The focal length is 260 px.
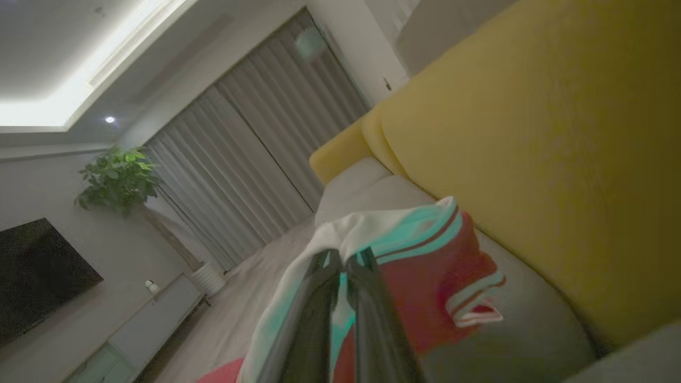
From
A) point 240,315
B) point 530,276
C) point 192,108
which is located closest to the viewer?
point 530,276

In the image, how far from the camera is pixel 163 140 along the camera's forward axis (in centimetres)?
340.2

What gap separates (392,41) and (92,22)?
254.4 cm

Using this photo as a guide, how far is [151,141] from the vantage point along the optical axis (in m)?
3.40

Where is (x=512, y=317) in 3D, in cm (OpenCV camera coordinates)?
(25.1, 15.3, 37.7)

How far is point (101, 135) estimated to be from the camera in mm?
3172

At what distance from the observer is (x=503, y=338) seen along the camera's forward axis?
0.37 m

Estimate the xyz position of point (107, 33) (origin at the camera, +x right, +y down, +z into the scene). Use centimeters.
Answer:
(-209.8, -161.7, 223.2)

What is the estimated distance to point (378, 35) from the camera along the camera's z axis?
146.9 cm

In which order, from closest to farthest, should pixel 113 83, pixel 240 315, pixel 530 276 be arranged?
pixel 530 276 → pixel 240 315 → pixel 113 83

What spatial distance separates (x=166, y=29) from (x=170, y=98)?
106.1 cm

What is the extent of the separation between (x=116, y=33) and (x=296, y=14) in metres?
1.83

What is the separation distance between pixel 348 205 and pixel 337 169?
54.24 inches

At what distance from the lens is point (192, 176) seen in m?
3.53

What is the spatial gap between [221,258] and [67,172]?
78.79 inches

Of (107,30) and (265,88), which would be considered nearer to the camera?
(107,30)

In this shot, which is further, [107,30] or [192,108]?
[192,108]

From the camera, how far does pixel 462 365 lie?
37.1cm

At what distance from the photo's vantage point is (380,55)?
5.498 feet

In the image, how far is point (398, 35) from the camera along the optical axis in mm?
1275

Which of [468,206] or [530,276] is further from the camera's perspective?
[468,206]

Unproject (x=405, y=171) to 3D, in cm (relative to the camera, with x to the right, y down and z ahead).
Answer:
(34.3, -22.1, 139.7)

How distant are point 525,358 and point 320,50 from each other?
10.218ft
